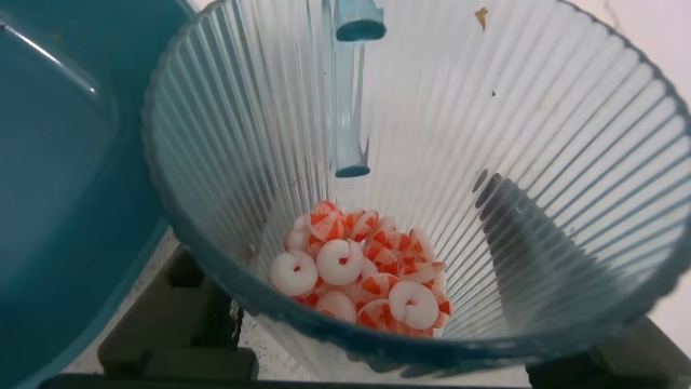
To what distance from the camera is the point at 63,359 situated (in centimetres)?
12.0

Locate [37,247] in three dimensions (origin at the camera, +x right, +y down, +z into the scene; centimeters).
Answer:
(-15.5, 2.5, 17.6)

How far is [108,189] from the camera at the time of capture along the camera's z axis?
0.193 meters

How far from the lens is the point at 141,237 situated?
0.150m

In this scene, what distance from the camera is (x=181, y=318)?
7.1cm

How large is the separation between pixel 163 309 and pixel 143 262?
0.273 feet

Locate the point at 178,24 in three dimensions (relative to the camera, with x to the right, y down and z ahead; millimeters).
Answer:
(-85, -90, 180)

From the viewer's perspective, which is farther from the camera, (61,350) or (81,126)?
(81,126)

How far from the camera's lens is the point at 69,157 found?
195 millimetres

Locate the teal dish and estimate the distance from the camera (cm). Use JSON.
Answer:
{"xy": [65, 162], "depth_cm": 19.3}

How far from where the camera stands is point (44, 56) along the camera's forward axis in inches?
7.60

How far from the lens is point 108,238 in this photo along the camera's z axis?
163mm

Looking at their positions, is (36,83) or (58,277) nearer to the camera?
(58,277)

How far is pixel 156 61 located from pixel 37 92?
0.066 metres

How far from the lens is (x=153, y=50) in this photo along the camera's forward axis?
19.0cm

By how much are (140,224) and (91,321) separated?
0.045m

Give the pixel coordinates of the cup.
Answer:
(433,141)

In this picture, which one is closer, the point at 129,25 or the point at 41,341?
the point at 41,341

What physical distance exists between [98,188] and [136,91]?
2.37 inches
